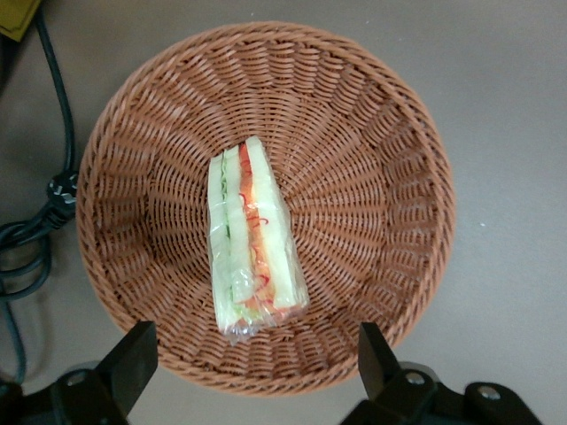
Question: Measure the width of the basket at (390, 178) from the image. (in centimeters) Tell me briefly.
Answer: To fit around the basket at (390, 178), the fingers should spread 29.0 centimeters.

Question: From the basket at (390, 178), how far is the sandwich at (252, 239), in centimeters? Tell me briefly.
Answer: distance from the basket at (390, 178) to the sandwich at (252, 239) is roughly 14.5 centimeters

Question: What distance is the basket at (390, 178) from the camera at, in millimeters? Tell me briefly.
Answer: The z-distance from the camera to the basket at (390, 178) is 300 millimeters.

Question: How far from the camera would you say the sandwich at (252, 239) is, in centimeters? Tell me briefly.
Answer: The sandwich at (252, 239) appears at a camera distance of 22.2 centimeters.

